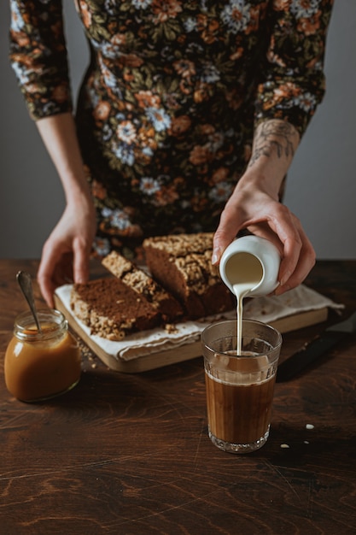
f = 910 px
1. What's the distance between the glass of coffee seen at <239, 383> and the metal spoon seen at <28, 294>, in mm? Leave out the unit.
233
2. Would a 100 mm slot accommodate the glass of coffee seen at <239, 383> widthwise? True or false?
true
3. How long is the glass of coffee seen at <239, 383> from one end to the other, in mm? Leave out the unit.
117
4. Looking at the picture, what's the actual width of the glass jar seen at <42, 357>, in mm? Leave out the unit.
72
